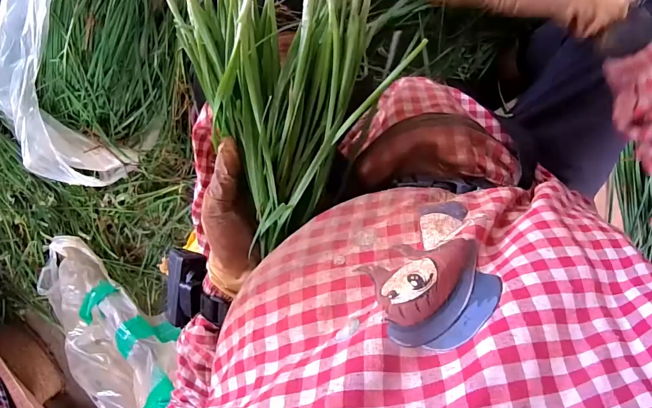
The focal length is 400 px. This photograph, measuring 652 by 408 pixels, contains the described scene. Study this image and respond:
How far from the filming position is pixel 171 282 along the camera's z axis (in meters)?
0.349

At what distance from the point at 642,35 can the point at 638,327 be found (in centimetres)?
16.6

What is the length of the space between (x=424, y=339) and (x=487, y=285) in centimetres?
4.9

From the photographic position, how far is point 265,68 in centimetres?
27.8

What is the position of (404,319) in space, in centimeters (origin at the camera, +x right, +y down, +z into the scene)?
(3.4, 5.3, 17.1)

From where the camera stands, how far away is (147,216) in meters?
0.780

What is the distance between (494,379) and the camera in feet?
0.430

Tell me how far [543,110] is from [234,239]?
318 millimetres

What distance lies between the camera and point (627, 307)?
15.6 cm

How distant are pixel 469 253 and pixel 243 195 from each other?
178 mm

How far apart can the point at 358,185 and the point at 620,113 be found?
209 mm

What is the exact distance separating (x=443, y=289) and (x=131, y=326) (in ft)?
2.240

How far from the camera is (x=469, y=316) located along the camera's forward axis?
0.174m

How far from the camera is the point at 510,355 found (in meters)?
0.138

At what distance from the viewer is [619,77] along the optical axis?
0.642 ft

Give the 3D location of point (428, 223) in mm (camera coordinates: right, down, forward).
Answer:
(59, 12, 227)

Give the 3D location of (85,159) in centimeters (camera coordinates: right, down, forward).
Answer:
(-45.7, -6.9, 64.4)

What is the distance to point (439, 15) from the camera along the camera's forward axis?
45.4 centimetres
